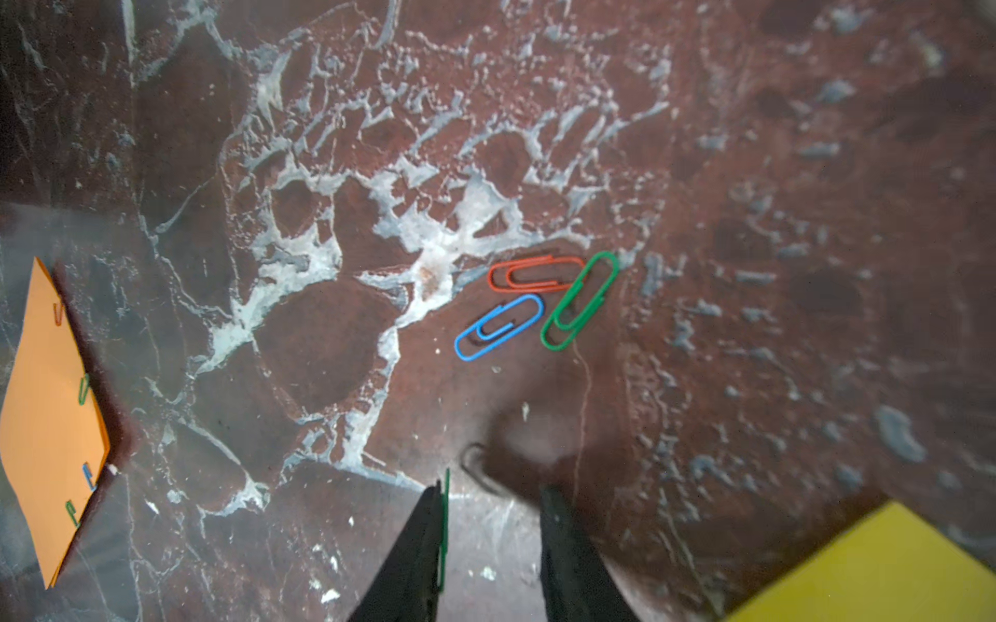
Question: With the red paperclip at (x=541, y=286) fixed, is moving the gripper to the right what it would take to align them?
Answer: yes

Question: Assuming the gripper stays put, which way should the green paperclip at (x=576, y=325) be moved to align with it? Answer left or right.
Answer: left

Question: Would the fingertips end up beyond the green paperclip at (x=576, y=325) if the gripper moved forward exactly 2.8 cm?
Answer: yes

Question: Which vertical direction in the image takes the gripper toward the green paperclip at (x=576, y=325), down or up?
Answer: up

